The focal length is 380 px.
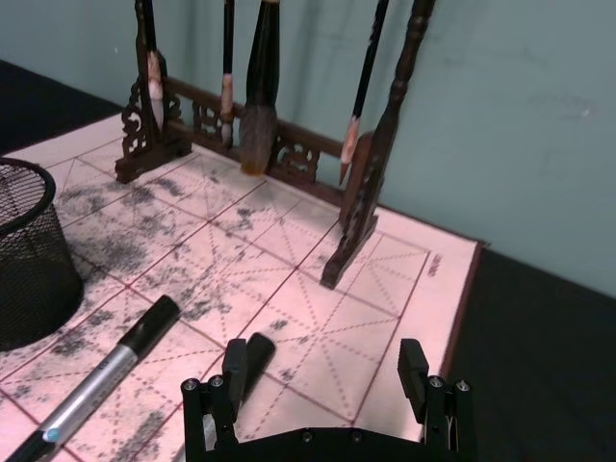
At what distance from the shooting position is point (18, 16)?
563 millimetres

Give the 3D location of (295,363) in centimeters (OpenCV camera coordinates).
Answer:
(-0.7, 9.4, 27.0)

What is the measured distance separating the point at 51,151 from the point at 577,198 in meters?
0.561

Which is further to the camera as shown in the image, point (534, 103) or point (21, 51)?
point (21, 51)

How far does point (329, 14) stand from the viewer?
1.217 feet

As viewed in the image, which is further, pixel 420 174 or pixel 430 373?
pixel 420 174

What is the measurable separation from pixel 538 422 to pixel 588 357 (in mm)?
88

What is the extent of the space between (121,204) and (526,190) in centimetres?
40.4

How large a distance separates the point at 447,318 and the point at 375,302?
6.0cm

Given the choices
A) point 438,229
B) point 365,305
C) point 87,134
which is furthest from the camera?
point 87,134

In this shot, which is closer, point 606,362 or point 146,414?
point 146,414

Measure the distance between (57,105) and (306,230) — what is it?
0.414 meters

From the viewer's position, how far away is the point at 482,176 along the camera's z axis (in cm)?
38.6

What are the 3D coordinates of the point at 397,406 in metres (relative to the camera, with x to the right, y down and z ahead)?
(0.061, 0.117, 0.252)

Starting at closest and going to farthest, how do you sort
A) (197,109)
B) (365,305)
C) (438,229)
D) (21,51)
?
(365,305), (197,109), (438,229), (21,51)

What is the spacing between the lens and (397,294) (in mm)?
332

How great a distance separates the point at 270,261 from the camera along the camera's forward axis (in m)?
0.343

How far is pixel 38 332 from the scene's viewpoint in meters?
0.253

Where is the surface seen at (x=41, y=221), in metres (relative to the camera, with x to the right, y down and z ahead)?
(-0.158, -0.006, 0.226)

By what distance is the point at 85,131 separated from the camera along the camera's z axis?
1.566 ft

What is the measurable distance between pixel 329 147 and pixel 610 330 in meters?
0.293

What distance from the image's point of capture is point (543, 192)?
0.369 metres

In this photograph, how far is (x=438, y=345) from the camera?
294mm
